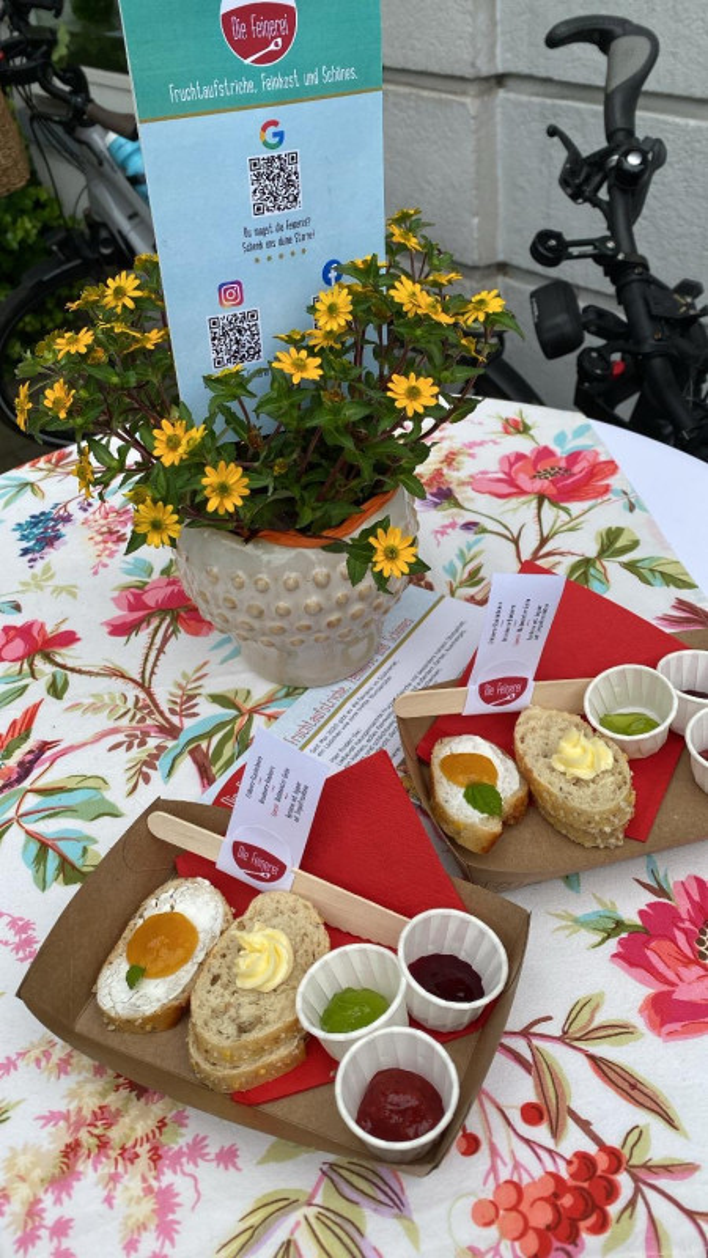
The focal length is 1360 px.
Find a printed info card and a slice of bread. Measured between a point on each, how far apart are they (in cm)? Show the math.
Printed info card: at (272, 813), depth: about 68.5 cm
Slice of bread: at (254, 1011), depth: about 63.3 cm
Difference in the image plane: about 8.5 cm
Depth difference = 68.5 - 63.3 = 5.2 cm
Total distance = sqrt(difference in the image plane^2 + depth difference^2) = sqrt(8.5^2 + 5.2^2) = 10.0 cm
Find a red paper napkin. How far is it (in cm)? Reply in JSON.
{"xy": [353, 862], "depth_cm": 69.3}
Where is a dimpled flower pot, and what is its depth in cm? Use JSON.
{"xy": [290, 599], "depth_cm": 76.7}
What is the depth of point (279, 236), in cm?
75.6
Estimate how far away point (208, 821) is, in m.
0.716
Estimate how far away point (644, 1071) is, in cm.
64.0
